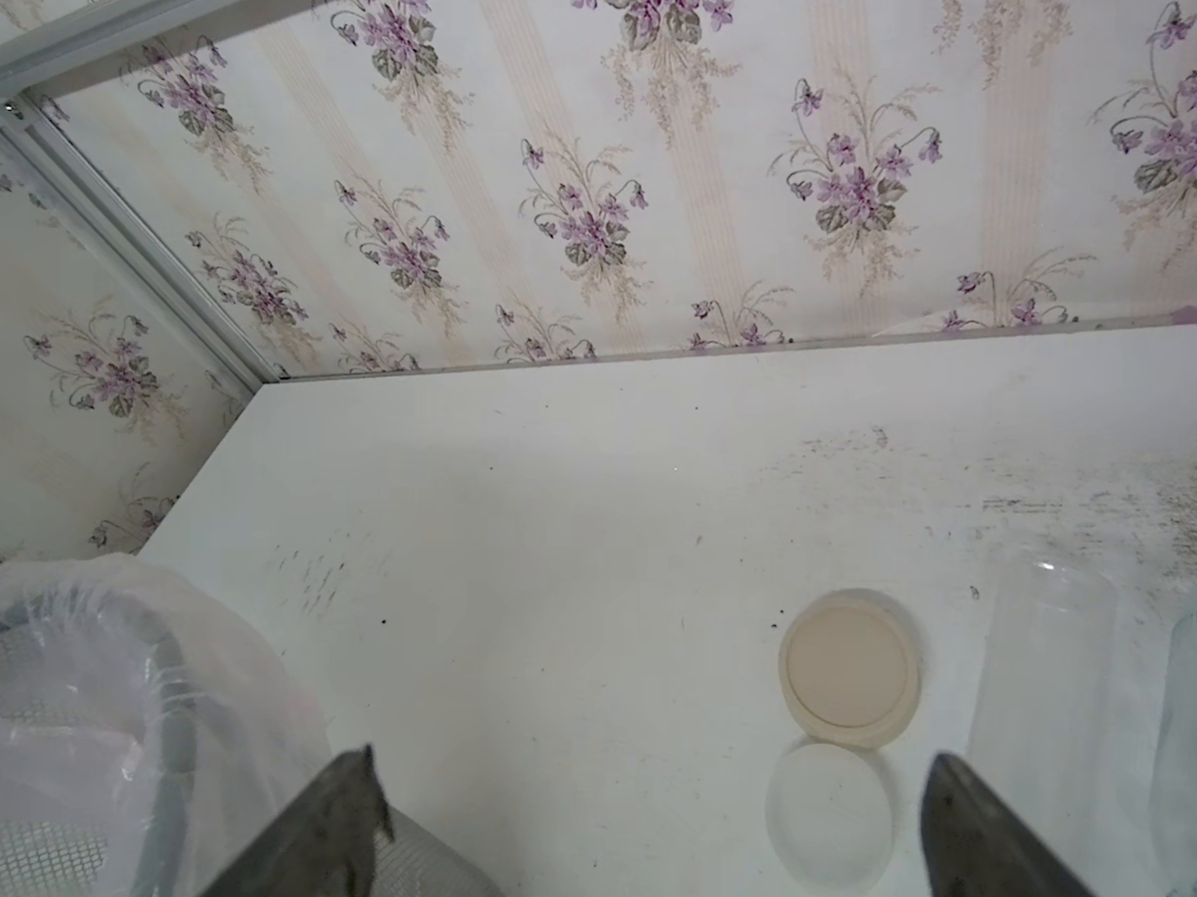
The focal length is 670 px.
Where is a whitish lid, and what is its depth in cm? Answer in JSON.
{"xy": [829, 814], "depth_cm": 36.6}
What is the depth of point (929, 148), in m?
0.51
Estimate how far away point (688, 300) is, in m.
0.66
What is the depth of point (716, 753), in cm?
40.5
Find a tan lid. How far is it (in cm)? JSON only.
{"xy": [850, 669], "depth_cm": 40.4}
